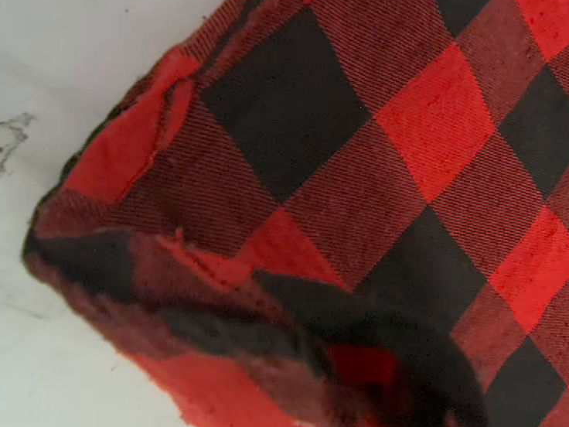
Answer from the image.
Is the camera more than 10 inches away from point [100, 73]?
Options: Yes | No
No
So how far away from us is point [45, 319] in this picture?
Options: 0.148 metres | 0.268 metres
0.148 metres
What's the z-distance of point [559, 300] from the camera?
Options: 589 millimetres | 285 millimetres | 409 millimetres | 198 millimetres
198 millimetres
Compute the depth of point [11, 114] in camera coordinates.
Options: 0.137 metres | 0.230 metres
0.137 metres
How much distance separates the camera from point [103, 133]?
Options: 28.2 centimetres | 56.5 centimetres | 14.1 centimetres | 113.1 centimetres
14.1 centimetres
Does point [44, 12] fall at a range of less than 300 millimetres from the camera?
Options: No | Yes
Yes
